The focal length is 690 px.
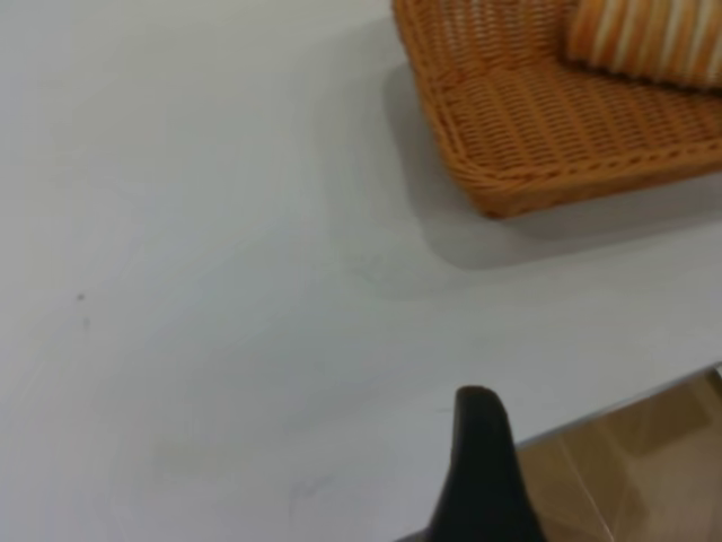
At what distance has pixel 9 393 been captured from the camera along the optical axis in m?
0.463

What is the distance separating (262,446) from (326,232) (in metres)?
0.162

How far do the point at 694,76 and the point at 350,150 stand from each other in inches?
10.27

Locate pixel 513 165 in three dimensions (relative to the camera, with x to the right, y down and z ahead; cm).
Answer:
(10.7, -8.4, 51.0)

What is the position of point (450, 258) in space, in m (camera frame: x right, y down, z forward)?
(0.059, -0.015, 0.497)

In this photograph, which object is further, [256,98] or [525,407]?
[256,98]

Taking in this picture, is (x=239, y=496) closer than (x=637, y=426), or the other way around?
(x=239, y=496)

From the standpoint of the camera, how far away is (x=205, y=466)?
17.18 inches

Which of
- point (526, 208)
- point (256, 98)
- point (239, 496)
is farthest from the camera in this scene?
point (256, 98)

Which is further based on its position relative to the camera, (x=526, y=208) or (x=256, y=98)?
(x=256, y=98)

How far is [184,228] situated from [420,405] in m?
0.219

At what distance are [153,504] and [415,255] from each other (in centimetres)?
23.8

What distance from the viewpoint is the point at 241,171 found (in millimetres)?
539

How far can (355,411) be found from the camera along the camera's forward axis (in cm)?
44.8

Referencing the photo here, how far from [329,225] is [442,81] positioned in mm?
150

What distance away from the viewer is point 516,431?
0.439 metres

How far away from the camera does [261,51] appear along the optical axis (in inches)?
23.43

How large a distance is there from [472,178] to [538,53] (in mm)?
205

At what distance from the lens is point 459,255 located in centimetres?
49.7

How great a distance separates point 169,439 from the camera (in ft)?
1.460

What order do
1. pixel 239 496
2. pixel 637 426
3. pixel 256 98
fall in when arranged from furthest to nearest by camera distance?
pixel 637 426 → pixel 256 98 → pixel 239 496

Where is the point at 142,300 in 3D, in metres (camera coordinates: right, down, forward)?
(-0.160, 0.015, 0.490)

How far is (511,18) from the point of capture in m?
0.539
